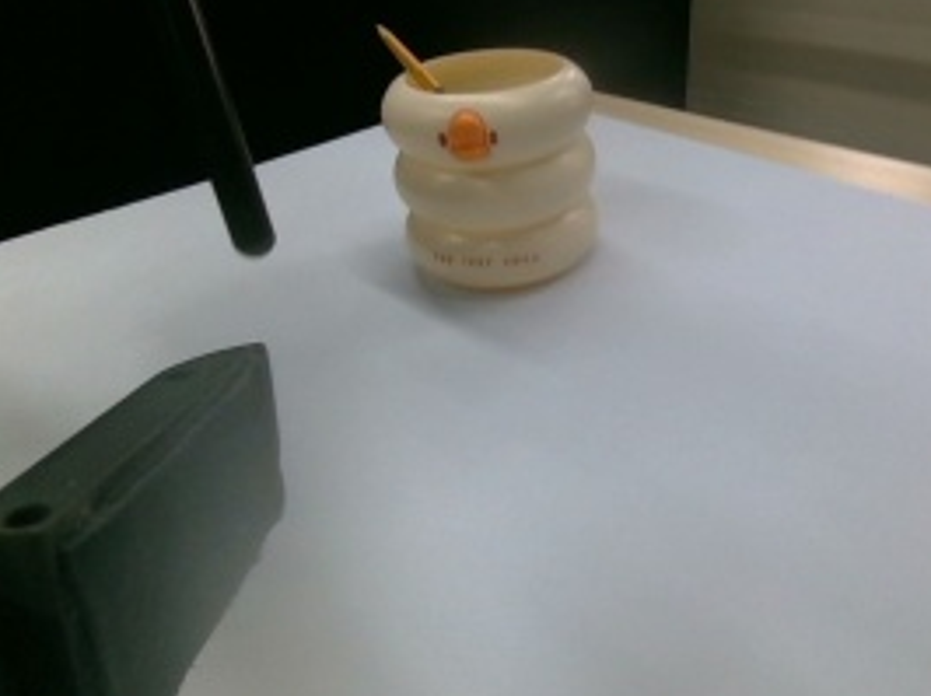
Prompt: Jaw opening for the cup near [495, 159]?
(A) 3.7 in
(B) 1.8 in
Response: (A)

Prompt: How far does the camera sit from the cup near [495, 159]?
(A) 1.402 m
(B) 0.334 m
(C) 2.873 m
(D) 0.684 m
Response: (B)

